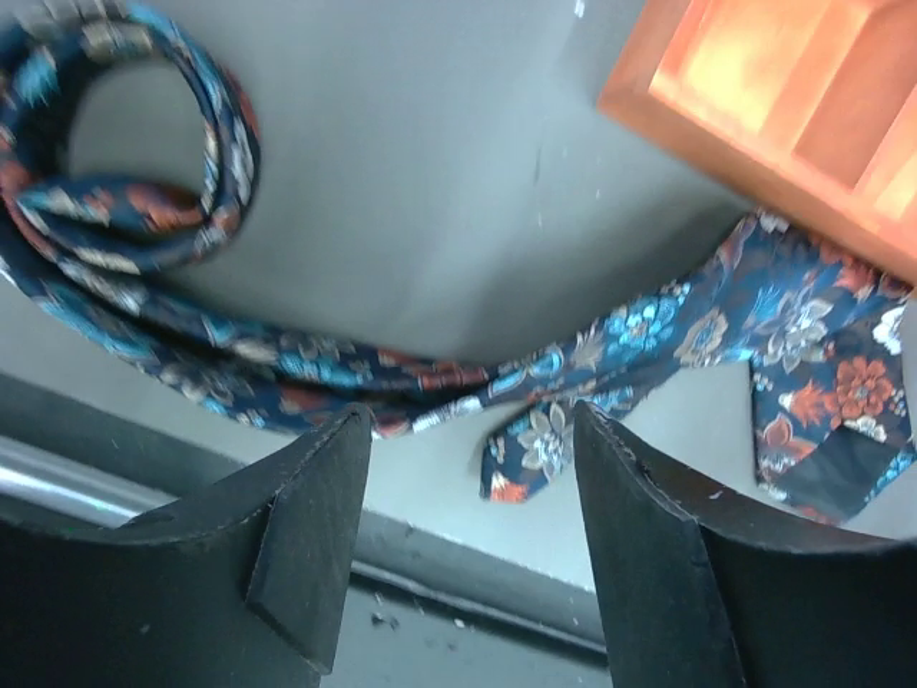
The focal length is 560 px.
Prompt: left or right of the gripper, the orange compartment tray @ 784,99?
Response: Going by the photo, right.

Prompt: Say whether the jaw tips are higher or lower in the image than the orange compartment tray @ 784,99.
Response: In the image, the jaw tips appear lower than the orange compartment tray @ 784,99.

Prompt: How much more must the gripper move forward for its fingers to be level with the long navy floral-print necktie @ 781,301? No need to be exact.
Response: Around 0.08 metres forward.

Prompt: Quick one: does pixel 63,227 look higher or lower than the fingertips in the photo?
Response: Pixel 63,227 is higher in the photo.

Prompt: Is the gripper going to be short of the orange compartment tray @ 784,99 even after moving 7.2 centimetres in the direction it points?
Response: yes

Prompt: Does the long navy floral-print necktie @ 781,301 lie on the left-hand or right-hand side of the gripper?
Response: Right for the long navy floral-print necktie @ 781,301.

